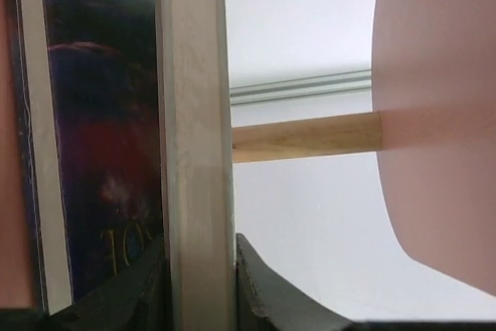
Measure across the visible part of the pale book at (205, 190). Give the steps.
Physical size: about 1.8 cm
Edges: (168, 192), (233, 189)
Size in the image = sqrt((233 - 168)^2 + (192 - 189)^2) = 65 px
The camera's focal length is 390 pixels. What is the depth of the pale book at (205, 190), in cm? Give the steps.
Depth = focal length * physical size / size in the image = 390 * 1.8 / 65 = 10.8 cm
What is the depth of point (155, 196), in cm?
18.4
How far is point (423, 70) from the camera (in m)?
0.191
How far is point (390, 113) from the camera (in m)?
0.257
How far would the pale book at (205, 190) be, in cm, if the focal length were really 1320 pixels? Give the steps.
Depth = focal length * physical size / size in the image = 1320 * 1.8 / 65 = 36.6 cm
